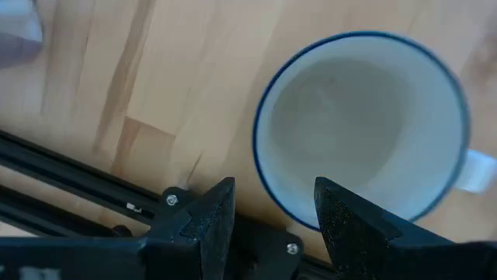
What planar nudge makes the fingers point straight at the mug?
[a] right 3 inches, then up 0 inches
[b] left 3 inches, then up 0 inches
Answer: a
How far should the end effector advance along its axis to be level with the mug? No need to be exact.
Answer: 4 inches
